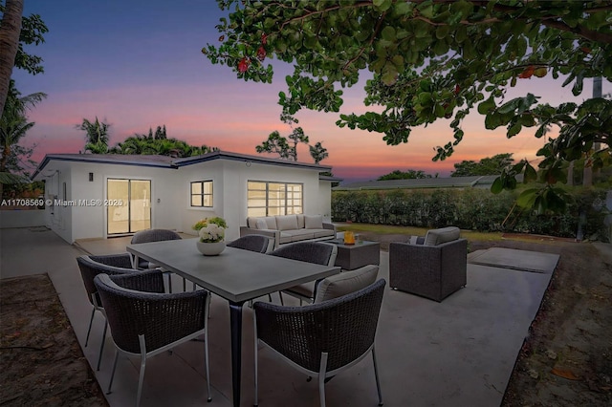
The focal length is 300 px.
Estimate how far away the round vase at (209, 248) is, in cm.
306.6
